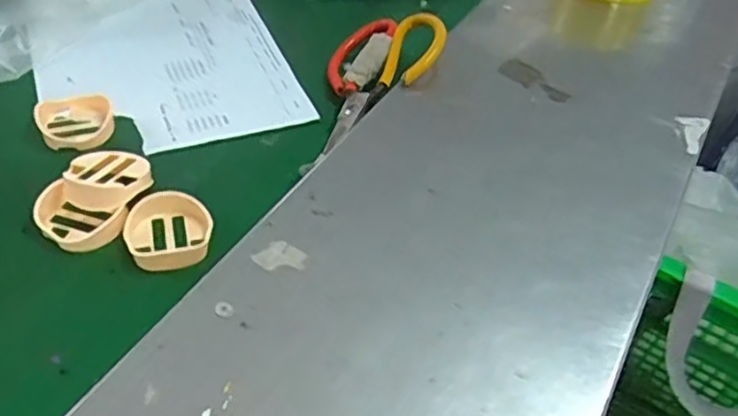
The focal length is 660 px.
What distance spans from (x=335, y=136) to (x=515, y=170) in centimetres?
14.2

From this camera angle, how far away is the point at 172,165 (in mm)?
508

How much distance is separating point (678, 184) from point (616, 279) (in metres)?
0.116

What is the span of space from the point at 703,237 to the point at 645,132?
0.508ft

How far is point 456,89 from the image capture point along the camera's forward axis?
57.0 centimetres

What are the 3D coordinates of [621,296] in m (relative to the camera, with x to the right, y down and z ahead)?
(0.161, 0.056, 0.422)

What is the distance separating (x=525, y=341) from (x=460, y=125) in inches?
7.69

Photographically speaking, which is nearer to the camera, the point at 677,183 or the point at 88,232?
the point at 88,232

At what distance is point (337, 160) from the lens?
485 mm

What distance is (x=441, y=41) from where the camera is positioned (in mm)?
560

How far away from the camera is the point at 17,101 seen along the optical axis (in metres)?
0.533

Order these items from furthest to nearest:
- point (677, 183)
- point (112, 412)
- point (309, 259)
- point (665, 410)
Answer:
point (665, 410)
point (677, 183)
point (309, 259)
point (112, 412)

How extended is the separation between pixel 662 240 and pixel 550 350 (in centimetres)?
13.7

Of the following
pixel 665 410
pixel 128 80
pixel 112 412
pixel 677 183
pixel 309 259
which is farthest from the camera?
pixel 665 410

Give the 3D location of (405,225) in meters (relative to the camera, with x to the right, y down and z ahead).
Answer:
(0.025, 0.012, 0.449)

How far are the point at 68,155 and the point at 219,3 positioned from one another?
244 mm

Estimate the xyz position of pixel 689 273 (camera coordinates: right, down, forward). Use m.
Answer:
(0.326, 0.066, 0.672)

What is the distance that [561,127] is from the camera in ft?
1.731

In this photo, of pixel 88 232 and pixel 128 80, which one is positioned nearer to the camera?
pixel 88 232

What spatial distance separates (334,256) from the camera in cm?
42.4

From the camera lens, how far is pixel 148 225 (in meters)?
0.458

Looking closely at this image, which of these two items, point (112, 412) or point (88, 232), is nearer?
point (112, 412)

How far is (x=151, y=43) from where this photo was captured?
0.607 metres
